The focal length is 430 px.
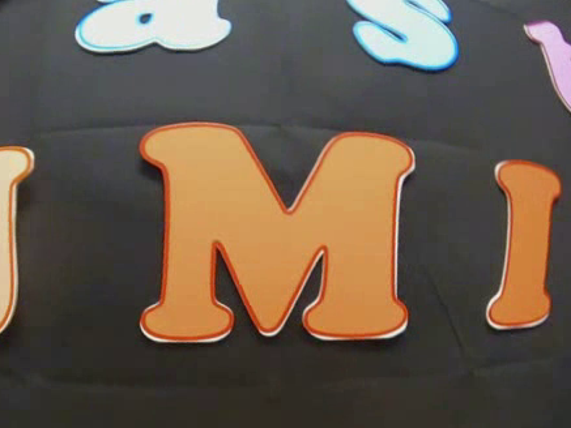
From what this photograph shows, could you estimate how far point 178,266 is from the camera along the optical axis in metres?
0.53

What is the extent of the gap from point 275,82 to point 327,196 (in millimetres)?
205

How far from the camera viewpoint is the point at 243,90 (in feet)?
1.90

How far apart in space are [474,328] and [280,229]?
14.73 inches

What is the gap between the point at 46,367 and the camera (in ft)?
1.60

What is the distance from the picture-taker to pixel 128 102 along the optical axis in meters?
0.54

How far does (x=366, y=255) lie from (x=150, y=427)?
434mm

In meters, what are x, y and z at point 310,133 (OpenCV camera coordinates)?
(0.038, -0.131, 0.590)

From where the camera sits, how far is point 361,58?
619 millimetres

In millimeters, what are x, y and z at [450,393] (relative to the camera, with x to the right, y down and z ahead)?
(290, 319, 604)

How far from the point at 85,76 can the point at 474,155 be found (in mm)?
609

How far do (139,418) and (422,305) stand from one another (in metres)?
0.47

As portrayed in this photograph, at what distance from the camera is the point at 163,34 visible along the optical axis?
0.57 m

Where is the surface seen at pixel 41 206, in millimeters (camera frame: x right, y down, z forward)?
(-328, -25, 502)

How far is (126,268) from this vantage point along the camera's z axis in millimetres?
521

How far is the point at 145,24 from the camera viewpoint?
57.1cm

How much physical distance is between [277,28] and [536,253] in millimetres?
598

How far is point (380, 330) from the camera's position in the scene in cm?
57.0
